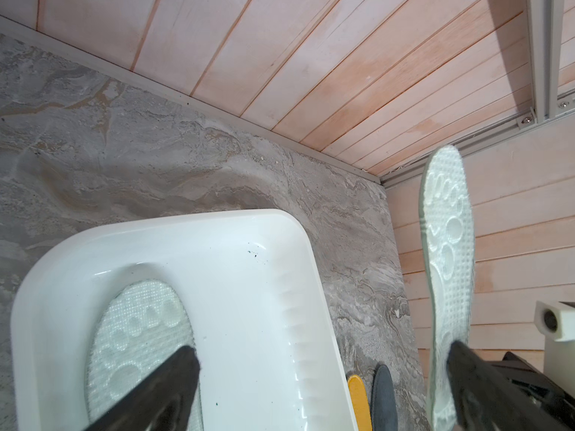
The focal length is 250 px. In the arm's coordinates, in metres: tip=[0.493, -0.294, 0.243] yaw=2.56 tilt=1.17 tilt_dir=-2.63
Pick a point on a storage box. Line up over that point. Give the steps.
Storage box: at (242, 285)
Going straight down, the gripper lands at: (152, 355)
Gap right in the picture ≈ 0.080 m
Gap up in the picture ≈ 0.071 m
Picture right, in the arm's axes = (cos(yaw), sin(yaw)) = (cos(2.56), sin(2.56)) = (-0.836, 0.549)
Picture up, in the arm's axes = (-sin(yaw), cos(yaw)) = (-0.549, -0.836)
Move = gap right × picture right + gap up × picture up = 0.080 × (-0.836, 0.549) + 0.071 × (-0.549, -0.836) = (-0.106, -0.015) m
Goal = tip + move = (0.493, -0.294) + (-0.106, -0.015) = (0.387, -0.309) m
Distance to move = √((-0.106)² + (-0.015)²) = 0.107 m
Lined up to begin with (within 0.02 m)? 0.107 ≥ 0.02, so no
